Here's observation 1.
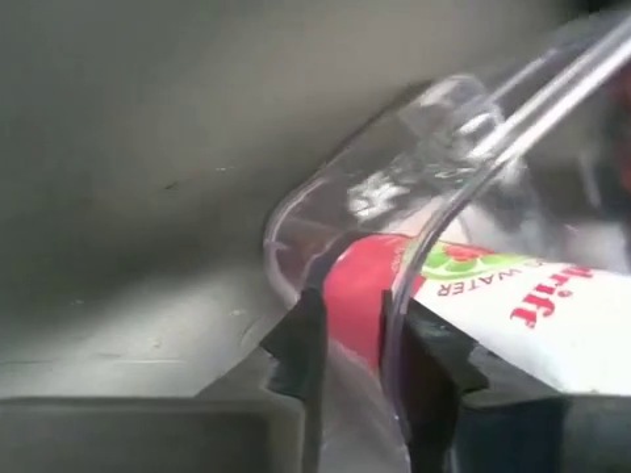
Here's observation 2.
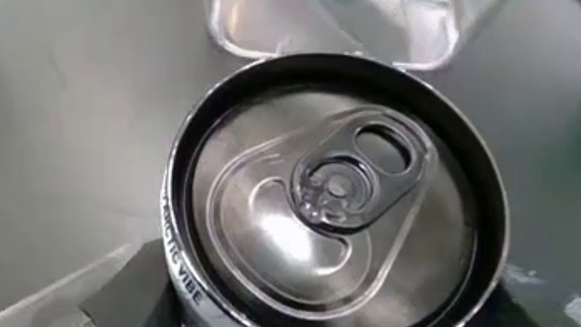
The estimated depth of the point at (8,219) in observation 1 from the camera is 12.7 centimeters.
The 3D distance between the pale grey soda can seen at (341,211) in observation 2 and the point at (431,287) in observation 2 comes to 1.9 centimeters.
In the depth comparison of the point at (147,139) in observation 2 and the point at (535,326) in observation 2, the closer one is the point at (535,326) in observation 2.
